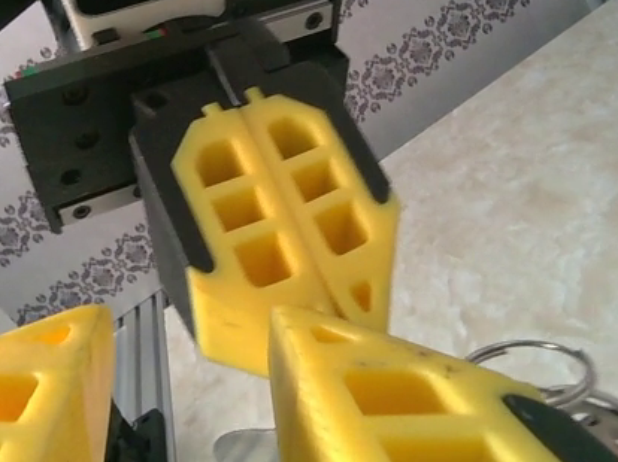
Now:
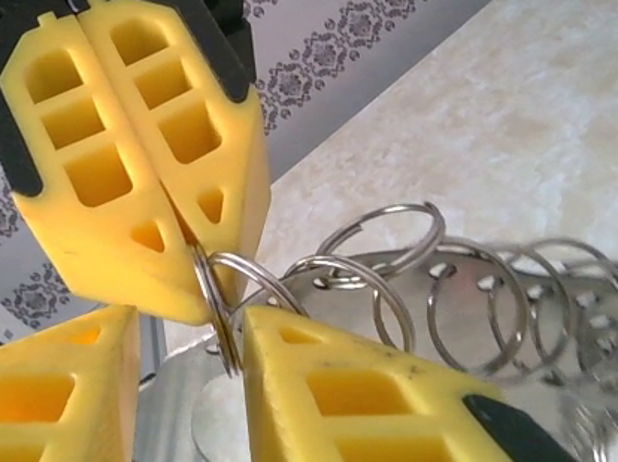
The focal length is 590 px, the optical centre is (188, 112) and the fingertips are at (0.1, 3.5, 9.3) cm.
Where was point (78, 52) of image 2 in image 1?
[241, 144]
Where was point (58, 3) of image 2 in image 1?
[219, 95]
